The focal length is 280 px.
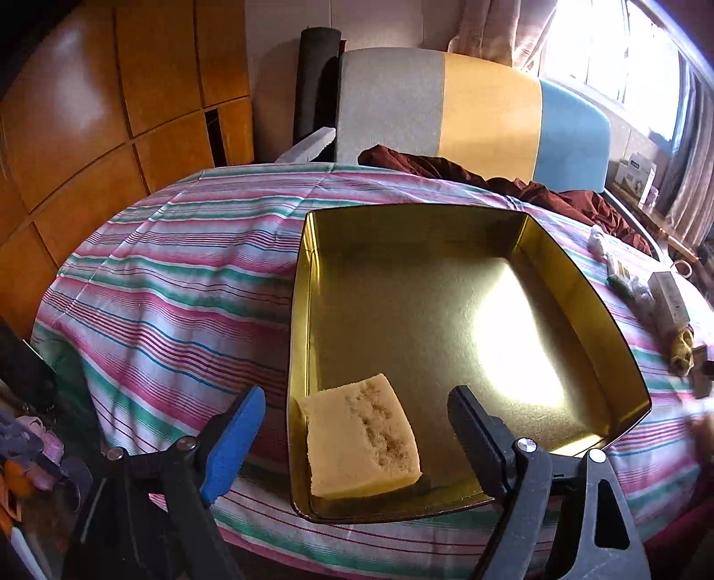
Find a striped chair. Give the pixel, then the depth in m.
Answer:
(469, 106), 0.697 m

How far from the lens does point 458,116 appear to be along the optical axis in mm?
730

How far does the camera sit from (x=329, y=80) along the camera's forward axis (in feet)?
2.533

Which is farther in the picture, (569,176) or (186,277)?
(569,176)

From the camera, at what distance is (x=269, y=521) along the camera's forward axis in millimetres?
133

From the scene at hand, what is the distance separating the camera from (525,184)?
1.450 feet

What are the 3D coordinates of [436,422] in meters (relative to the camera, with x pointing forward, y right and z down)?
(0.180, 0.059, 0.079)

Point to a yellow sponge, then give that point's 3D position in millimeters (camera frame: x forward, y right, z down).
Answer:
(364, 437), at (140, 5, 69)

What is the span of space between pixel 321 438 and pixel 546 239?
0.309 meters

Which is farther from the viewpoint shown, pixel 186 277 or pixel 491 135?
pixel 491 135

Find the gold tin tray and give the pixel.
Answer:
(625, 357)

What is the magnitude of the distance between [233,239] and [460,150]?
860 millimetres

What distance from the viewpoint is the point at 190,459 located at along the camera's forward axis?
6.2cm

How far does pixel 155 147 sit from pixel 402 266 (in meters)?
0.883

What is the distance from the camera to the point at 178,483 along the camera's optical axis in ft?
0.169

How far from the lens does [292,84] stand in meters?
0.873

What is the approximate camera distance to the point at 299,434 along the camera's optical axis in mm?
138

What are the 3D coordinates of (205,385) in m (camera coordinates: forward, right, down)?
(0.197, -0.123, 0.061)

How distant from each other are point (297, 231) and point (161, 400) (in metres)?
0.258

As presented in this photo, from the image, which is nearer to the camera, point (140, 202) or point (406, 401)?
point (406, 401)
